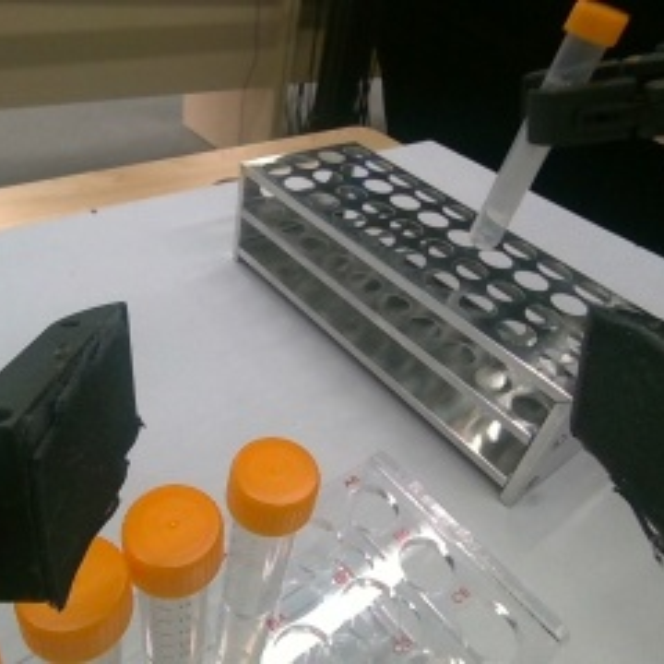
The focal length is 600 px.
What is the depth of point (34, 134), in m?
2.129
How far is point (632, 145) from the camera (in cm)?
106.3
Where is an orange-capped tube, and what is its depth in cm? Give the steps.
Location: (172, 524)
Endpoints: (131, 574), (214, 574)
Size in pixels = 214 − 131 = 83 px
Actual size ≈ 1.6 cm
Depth = focal length × actual size ÷ size in pixels = 600 × 1.6 ÷ 83 = 11.6 cm
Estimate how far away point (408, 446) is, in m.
0.311
